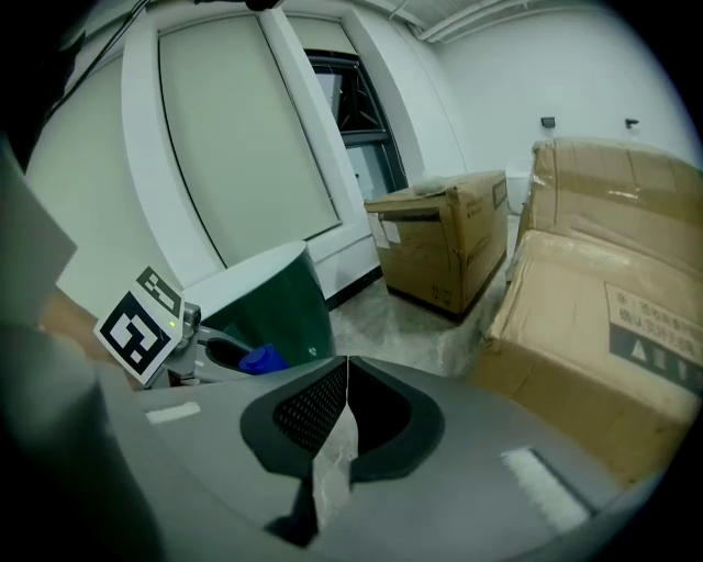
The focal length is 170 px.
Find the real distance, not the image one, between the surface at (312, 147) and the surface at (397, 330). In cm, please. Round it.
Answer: 113 cm
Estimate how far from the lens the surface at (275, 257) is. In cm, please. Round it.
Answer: 63 cm
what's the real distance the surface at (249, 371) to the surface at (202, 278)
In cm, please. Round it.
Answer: 74 cm
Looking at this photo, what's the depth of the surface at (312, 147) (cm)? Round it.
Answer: 84 cm
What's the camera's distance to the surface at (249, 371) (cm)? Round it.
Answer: 16 cm
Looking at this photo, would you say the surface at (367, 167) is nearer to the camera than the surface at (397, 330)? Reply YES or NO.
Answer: NO
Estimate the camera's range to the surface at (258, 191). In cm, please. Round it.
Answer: 78 cm
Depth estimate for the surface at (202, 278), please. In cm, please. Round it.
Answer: 63 cm
